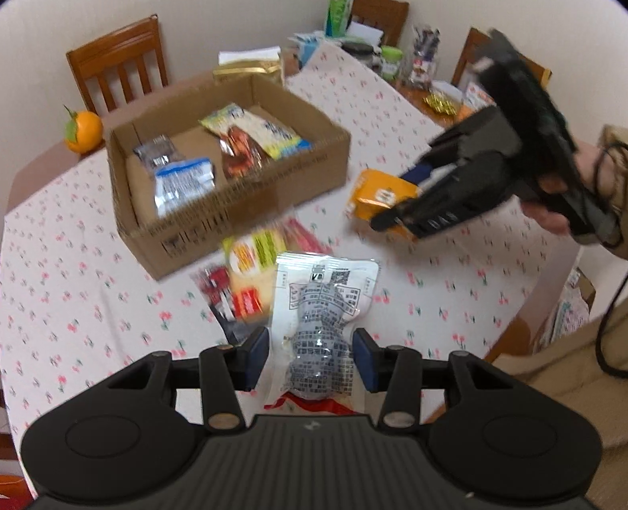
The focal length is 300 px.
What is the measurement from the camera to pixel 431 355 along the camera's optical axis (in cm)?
24.8

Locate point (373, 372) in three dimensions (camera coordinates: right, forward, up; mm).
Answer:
(22, 102, -43)

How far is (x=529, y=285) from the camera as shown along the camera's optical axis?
0.293 meters

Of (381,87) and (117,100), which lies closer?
(381,87)

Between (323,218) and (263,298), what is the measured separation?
5.32 inches

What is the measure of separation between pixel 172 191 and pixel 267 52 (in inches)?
15.79

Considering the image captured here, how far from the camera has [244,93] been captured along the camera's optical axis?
42.9 cm

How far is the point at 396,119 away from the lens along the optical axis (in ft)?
1.548

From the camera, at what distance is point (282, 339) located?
5.73 inches

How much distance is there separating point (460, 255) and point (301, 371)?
25.5 cm

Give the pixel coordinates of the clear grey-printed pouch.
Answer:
[321,315]

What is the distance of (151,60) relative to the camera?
87.1 centimetres

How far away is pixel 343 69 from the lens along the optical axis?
0.525m

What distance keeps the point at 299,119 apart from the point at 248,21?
1.136 m

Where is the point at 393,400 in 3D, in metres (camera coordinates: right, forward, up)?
(0.020, 0.068, -0.037)

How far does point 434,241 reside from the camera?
1.056ft

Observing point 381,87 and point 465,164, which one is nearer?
point 465,164
